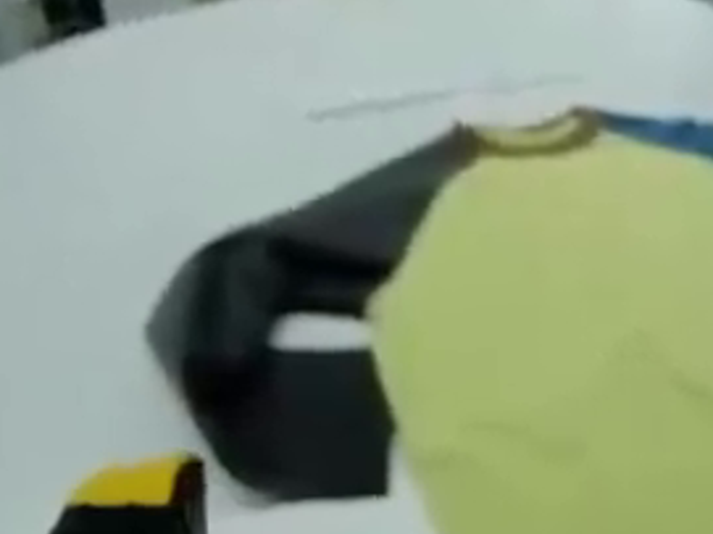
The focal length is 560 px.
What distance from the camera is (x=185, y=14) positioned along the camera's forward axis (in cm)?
94.8

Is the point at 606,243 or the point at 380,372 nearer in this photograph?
the point at 380,372

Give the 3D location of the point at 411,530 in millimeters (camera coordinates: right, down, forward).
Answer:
(17, 111, 219)

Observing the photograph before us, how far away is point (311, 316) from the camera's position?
1.066ft

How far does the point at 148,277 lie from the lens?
37.3 cm

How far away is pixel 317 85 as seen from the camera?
0.59 metres

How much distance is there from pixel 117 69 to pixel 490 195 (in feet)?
2.08

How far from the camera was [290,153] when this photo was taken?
477 millimetres

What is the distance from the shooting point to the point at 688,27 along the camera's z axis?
2.273 feet

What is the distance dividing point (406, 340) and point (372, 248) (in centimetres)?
7.7

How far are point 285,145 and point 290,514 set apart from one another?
13.23 inches

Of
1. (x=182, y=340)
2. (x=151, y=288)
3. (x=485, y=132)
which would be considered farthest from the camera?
(x=485, y=132)

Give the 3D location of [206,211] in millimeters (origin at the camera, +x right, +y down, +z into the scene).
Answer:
(-119, -40, 426)

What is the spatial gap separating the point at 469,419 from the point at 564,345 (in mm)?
68

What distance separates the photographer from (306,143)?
0.49 meters

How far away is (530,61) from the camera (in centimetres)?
59.5

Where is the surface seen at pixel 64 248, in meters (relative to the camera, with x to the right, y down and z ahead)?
(-0.244, -0.010, 0.414)

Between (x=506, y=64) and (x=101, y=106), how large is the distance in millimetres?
506

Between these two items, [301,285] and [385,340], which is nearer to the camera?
[385,340]

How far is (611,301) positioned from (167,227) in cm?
32.1

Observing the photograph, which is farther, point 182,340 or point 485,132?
point 485,132

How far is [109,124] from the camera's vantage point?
591 millimetres

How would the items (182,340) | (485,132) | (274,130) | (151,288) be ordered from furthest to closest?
(274,130) → (485,132) → (151,288) → (182,340)
